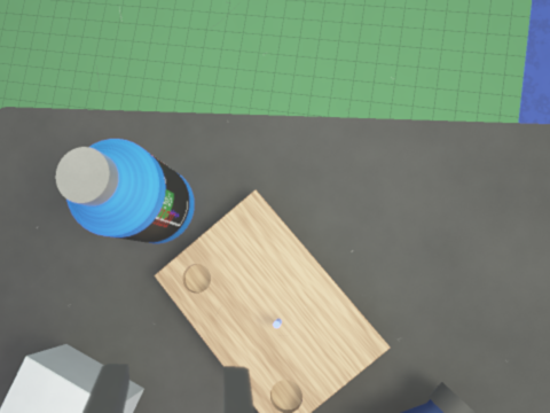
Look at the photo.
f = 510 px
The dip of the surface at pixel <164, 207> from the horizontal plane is 90°.
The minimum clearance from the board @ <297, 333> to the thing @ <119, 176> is 1.5 centimetres.
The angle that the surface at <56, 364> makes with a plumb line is 0°.
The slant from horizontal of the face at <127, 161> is 57°.
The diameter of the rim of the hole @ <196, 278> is 2.1 centimetres.
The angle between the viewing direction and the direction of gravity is 8°.
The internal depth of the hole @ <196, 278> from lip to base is 0.8 centimetres.
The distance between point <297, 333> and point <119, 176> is 16.2 centimetres.
